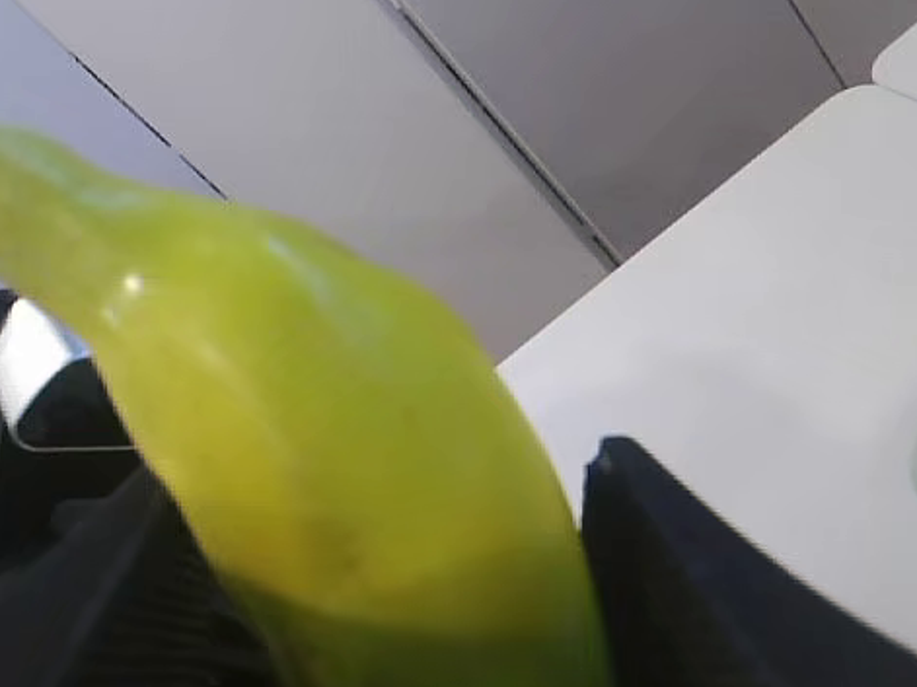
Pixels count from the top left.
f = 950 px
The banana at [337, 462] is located 0.030 meters from the end effector's fingertips.
